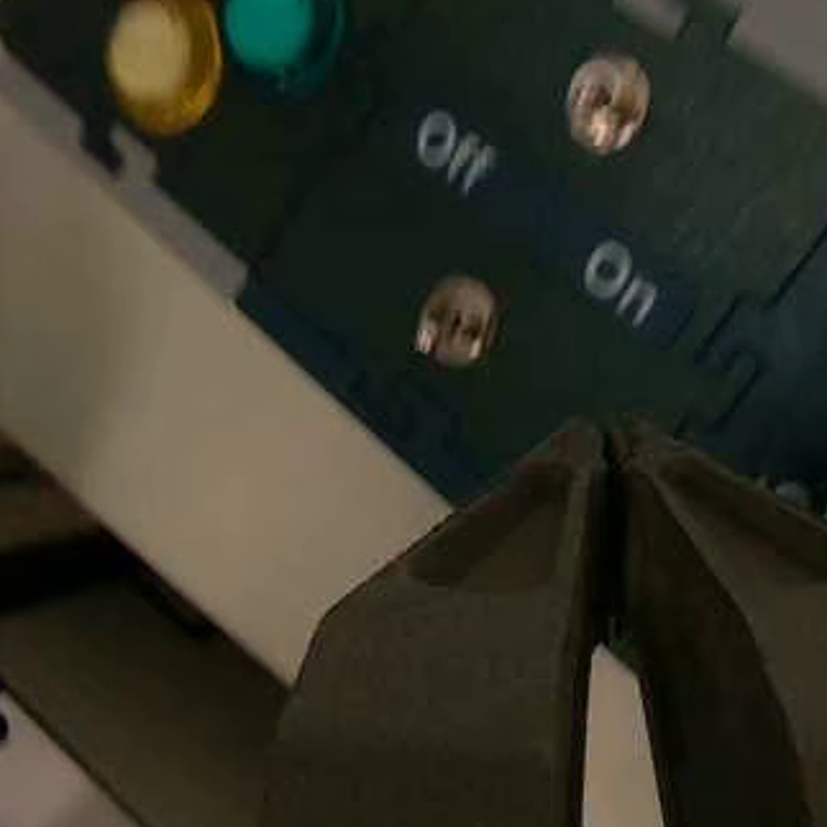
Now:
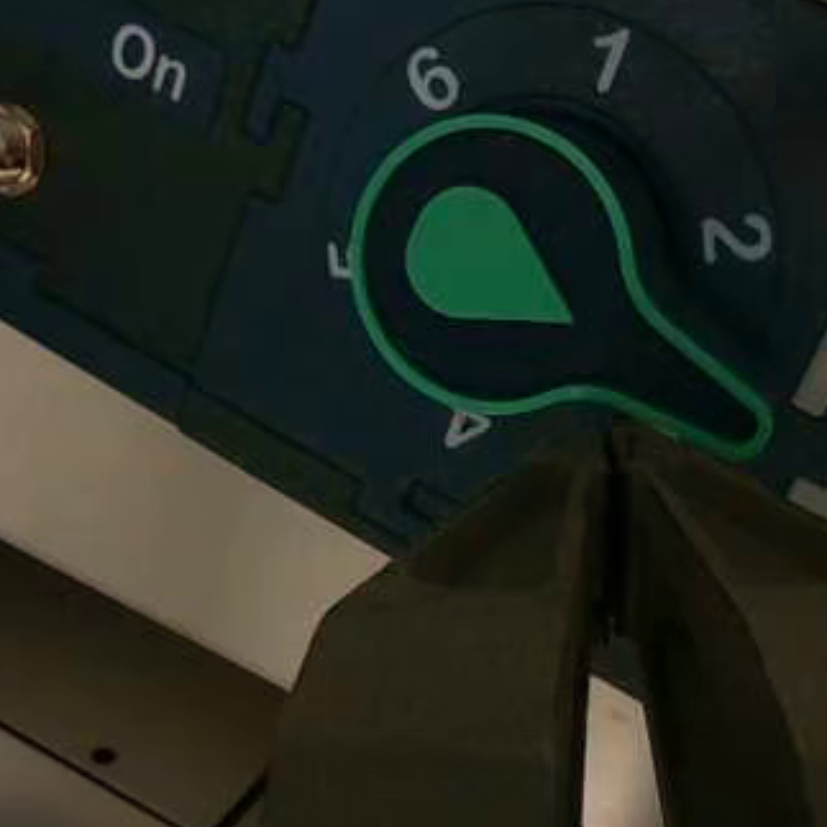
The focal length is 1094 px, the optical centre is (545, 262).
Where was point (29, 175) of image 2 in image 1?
[479, 345]
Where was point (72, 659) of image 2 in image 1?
[180, 737]
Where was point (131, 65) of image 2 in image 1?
[603, 281]
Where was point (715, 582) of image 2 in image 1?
on the gripper
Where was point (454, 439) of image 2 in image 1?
out of view
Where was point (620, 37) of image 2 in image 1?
out of view
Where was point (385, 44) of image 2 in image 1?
out of view
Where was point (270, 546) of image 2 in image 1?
hidden
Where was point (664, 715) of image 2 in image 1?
on the gripper
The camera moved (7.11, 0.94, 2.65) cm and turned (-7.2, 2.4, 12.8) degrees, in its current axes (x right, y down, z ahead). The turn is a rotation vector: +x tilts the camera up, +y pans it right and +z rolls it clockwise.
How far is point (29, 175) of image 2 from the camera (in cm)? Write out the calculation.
Match in image 1: (479, 345)
Lens distortion: small
With the camera's turn undone = (479, 345) rotated by (7.2, -2.4, -12.8) degrees = (438, 226)
Parallax in x = 438 - 29 = 409 px
Pixels from centre = 438 - 545 = -107 px
Depth = (focal length * move right - pixels from centre * move ahead) / parallax = (1094 * 7.11 - (-107) * 2.65) / 409 = (7778.34 - (-283.55)) / 409 = 8061.89 / 409 = 19.7 cm
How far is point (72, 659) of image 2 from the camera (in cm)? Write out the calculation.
Match in image 1: (180, 737)
Lens distortion: small
With the camera's turn undone = (180, 737) rotated by (7.2, -2.4, -12.8) degrees = (244, 657)
Parallax in x = 244 - 72 = 172 px
Pixels from centre = 244 - 545 = -301 px
Depth = (focal length * move right - pixels from centre * move ahead) / parallax = (1094 * 7.11 - (-301) * 2.65) / 172 = (7778.34 - (-797.65)) / 172 = 8575.99 / 172 = 49.9 cm
